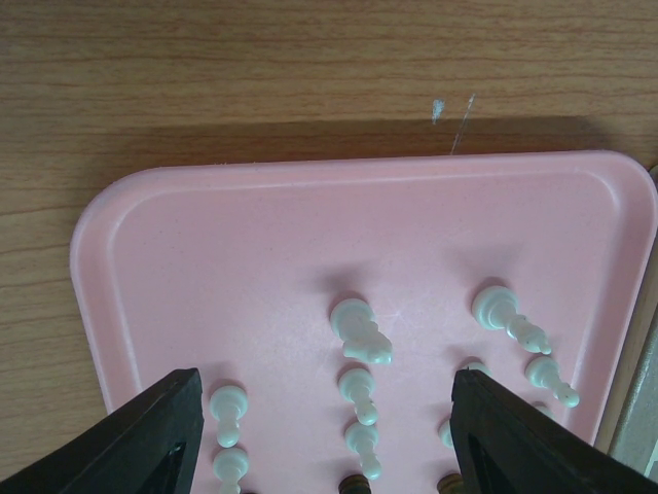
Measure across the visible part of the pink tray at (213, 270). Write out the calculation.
Physical size ≈ 21.9 cm
Edges: (88, 337), (628, 318)
Size in the image = √((628 - 88)² + (337 - 318)²) = 540 px
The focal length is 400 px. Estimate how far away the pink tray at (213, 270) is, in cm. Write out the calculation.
Depth = focal length · physical size / size in the image = 400 · 21.9 / 540 = 16.2 cm
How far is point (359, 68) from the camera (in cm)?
13.5
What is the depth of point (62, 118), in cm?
12.5
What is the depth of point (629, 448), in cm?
19.3
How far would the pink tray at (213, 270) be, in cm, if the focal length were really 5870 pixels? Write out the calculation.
Depth = focal length · physical size / size in the image = 5870 · 21.9 / 540 = 238.1 cm
